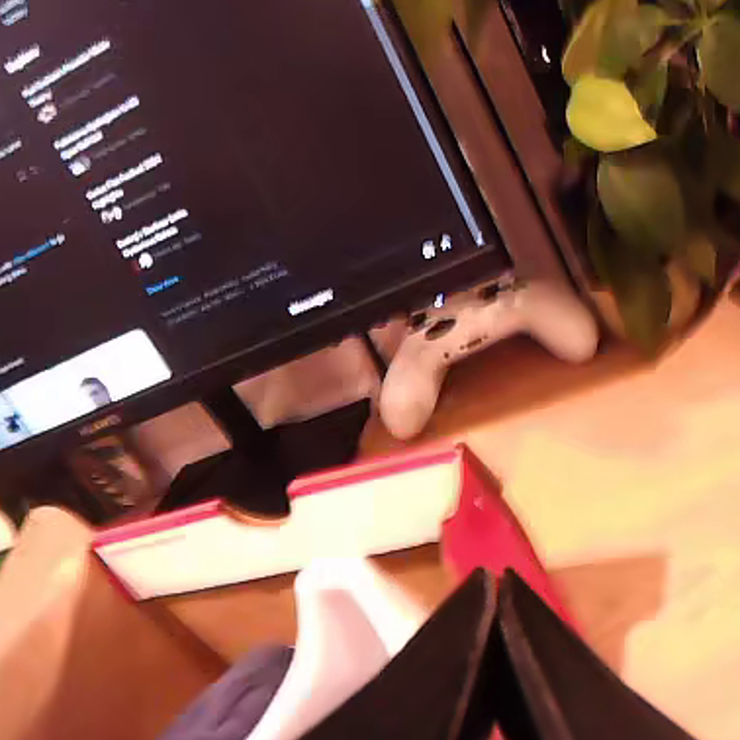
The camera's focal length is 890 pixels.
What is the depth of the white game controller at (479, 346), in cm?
60.0
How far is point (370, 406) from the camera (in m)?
0.670
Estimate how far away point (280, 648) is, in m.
0.376
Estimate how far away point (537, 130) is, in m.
0.547
